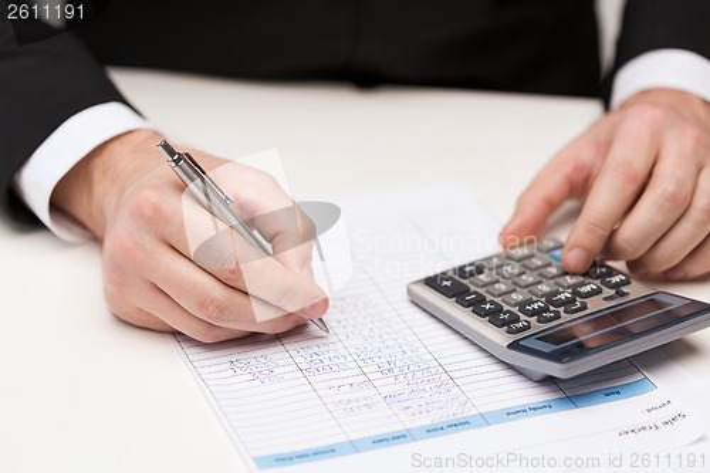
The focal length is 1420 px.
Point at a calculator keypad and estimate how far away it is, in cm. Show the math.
Pixel: (527, 287)
Opposite edges: (428, 286), (631, 283)
Apparent size = √((631 − 428)² + (286 − 283)²) = 203 px
Actual size ≈ 9.4 cm
Depth = focal length × actual size / apparent size = 1420 × 9.4 / 203 = 65.8 cm
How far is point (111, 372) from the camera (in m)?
0.619
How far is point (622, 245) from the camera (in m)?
0.692
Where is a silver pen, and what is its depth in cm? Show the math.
Pixel: (215, 200)
Opposite edges: (162, 141), (330, 331)
Apparent size = √((330 − 162)² + (331 − 141)²) = 254 px
Actual size ≈ 11.1 cm
Depth = focal length × actual size / apparent size = 1420 × 11.1 / 254 = 62.1 cm
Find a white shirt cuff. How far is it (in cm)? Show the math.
Pixel: (66, 159)
Opposite edges: (34, 212), (112, 102)
Apparent size = √((112 − 34)² + (212 − 102)²) = 135 px
Actual size ≈ 6.9 cm
Depth = focal length × actual size / apparent size = 1420 × 6.9 / 135 = 72.6 cm
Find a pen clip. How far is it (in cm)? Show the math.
Pixel: (206, 178)
Opposite edges: (182, 152), (230, 203)
Apparent size = √((230 − 182)² + (203 − 152)²) = 70 px
Actual size ≈ 3.1 cm
Depth = focal length × actual size / apparent size = 1420 × 3.1 / 70 = 62.9 cm
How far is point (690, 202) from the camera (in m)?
0.698
